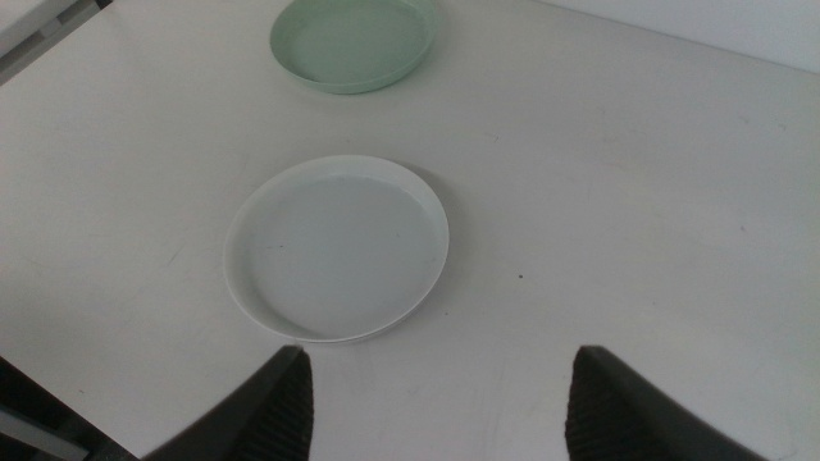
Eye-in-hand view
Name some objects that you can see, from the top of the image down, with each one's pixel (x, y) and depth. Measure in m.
- green plate: [332, 46]; 0.645 m
- white plate: [342, 247]; 0.491 m

